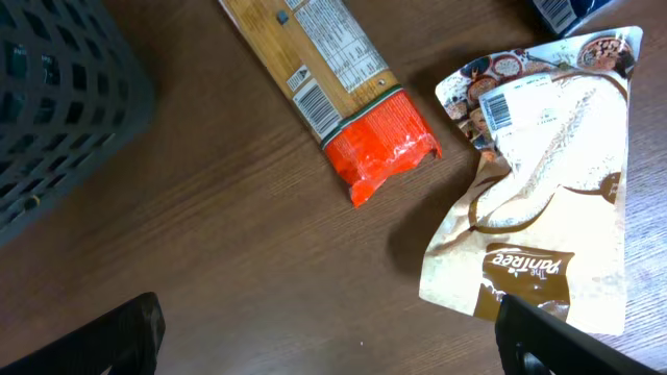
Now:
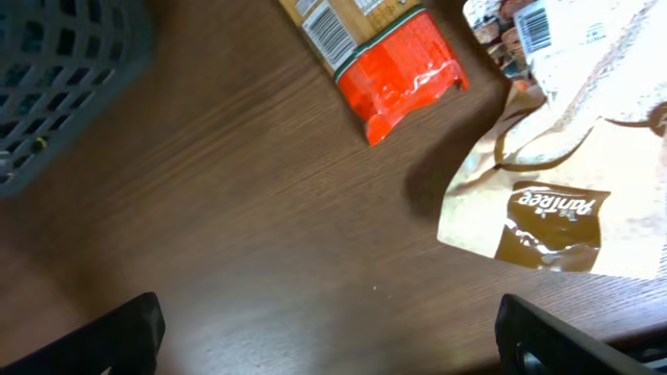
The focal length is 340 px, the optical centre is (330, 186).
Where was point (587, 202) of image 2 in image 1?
[554, 262]
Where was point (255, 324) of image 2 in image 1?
out of view
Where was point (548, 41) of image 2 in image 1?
[509, 121]
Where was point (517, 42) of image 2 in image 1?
[482, 120]
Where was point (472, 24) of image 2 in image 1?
[443, 103]
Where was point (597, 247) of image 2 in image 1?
[567, 305]
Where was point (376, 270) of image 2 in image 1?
[362, 326]
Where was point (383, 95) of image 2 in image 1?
[365, 163]
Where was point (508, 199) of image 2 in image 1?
[482, 259]
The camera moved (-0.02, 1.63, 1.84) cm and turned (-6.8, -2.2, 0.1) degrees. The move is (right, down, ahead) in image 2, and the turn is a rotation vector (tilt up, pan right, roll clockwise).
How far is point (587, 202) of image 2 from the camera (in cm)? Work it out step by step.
Same point in image 1: (554, 262)
Lens distortion: small
Corrected for the turn = (554, 262) rotated by (6.8, 2.2, -0.1) degrees = (569, 222)
Shift in y = 222 - 202 = 20 px
Pixels from centre = 222 - 186 = 36 px
Depth = (focal length · move down - pixels from centre · move ahead) / shift = (340 · 1.63 - 36 · 1.84) / 20 = (554.2 - 66.24) / 20 = 487.96 / 20 = 24.4 cm
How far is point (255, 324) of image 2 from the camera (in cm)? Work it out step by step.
Same point in image 1: out of view, so can't triangulate
Estimated depth ≈ 37.0 cm
